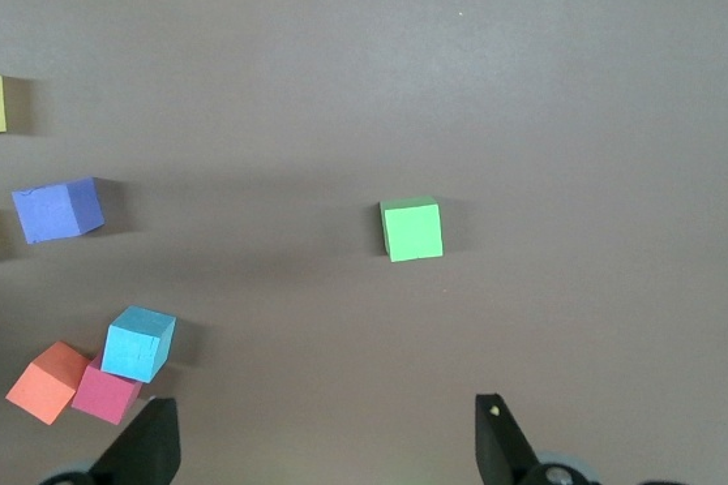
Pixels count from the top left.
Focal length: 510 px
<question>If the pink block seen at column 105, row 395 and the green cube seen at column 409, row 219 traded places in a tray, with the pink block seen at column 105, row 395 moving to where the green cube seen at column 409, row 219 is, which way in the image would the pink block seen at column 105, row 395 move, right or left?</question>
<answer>Right.</answer>
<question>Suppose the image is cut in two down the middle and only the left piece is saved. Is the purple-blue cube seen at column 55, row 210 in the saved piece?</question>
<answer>Yes.</answer>
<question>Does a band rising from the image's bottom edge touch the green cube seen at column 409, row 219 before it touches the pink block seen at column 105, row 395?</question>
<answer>No.</answer>
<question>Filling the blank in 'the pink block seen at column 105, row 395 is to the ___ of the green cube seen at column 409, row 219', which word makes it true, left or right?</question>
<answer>Left.</answer>
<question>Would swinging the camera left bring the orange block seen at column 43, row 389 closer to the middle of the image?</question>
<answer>Yes.</answer>
